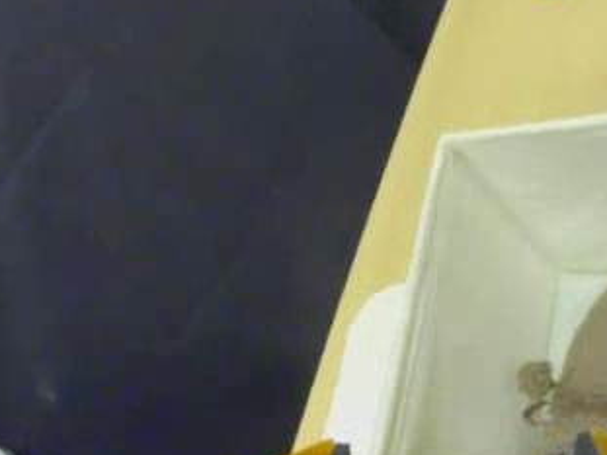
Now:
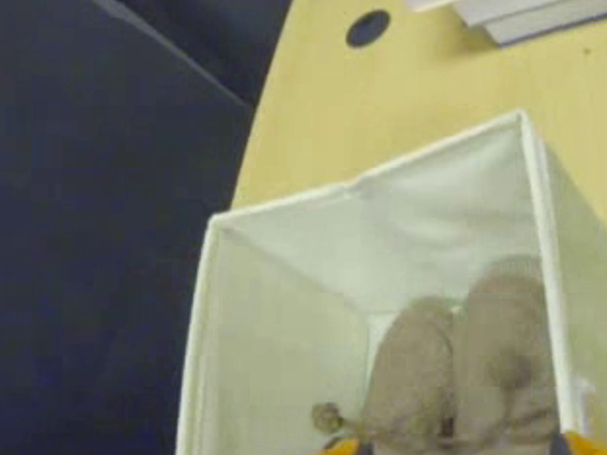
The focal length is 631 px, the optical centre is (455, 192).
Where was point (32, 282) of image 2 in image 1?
[145, 206]
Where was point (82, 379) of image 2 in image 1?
[180, 314]
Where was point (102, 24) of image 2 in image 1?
out of view
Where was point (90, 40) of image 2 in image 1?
out of view
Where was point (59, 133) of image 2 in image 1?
[199, 54]
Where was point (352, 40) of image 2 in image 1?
out of view
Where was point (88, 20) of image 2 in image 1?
out of view
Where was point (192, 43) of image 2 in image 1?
out of view
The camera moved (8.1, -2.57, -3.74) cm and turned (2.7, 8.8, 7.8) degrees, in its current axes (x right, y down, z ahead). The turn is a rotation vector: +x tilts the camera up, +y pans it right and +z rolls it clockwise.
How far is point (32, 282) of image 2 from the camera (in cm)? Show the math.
Same point in image 1: (145, 206)
Lens distortion: too large to triangulate
Estimated depth ≈ 74.3 cm
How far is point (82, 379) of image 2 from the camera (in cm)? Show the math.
Same point in image 1: (180, 314)
Lens distortion: too large to triangulate
Estimated depth ≈ 79.8 cm
